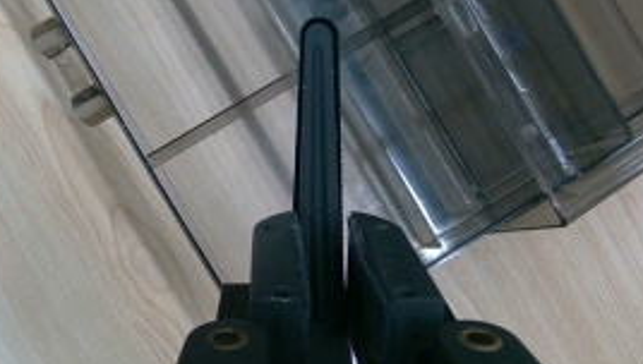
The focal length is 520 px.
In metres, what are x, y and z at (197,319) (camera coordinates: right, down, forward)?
(-0.056, 0.063, 0.230)

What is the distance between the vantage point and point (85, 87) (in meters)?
0.16

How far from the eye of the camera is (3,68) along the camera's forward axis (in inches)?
8.93

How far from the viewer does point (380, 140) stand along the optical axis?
0.775 feet

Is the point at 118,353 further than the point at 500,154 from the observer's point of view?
Yes

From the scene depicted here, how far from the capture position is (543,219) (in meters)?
0.16

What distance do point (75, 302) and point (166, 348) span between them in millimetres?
45

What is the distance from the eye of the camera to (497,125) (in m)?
0.17

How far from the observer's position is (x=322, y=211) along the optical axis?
94mm

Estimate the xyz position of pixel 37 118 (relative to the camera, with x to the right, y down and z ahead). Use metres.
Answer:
(-0.128, -0.029, 0.227)

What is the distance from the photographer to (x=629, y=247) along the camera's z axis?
0.925 feet

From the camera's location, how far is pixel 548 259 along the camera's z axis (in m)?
0.27

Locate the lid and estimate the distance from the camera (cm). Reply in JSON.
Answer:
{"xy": [133, 17], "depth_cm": 24.3}

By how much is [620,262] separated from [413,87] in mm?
166

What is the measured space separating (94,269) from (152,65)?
0.320 ft

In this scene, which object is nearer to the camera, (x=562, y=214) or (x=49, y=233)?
(x=562, y=214)

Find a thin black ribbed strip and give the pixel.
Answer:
(317, 116)

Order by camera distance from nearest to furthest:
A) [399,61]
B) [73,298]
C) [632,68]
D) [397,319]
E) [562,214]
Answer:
[397,319], [562,214], [399,61], [73,298], [632,68]

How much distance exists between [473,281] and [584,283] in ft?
0.20
